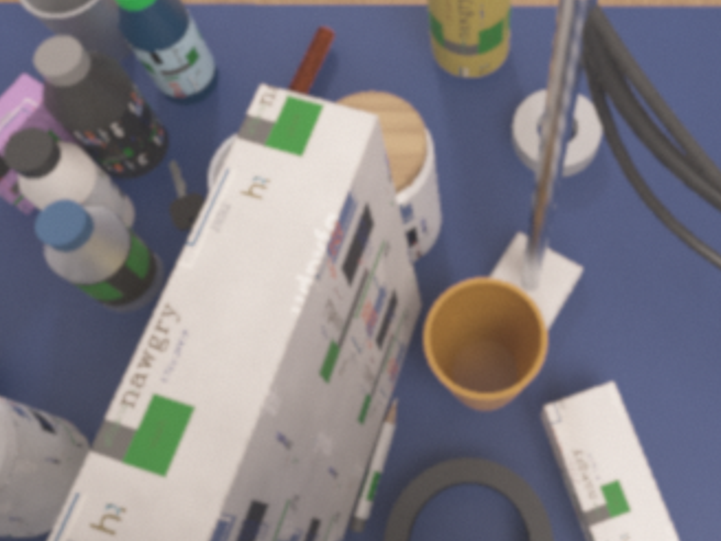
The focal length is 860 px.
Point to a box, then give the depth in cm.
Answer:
(258, 368), 32.6 cm

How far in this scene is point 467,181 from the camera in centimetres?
64.5

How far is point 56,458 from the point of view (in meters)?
0.561

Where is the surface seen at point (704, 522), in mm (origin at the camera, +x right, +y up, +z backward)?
(220, -161, -550)

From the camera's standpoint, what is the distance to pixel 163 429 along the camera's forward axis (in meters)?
0.324

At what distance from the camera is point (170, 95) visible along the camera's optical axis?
68.5 centimetres

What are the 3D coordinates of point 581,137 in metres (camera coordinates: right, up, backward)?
(0.164, 0.099, -0.623)

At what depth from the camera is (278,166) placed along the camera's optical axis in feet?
1.152

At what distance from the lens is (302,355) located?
0.353 metres

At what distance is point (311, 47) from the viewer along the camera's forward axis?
2.220ft

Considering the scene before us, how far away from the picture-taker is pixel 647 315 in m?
0.595
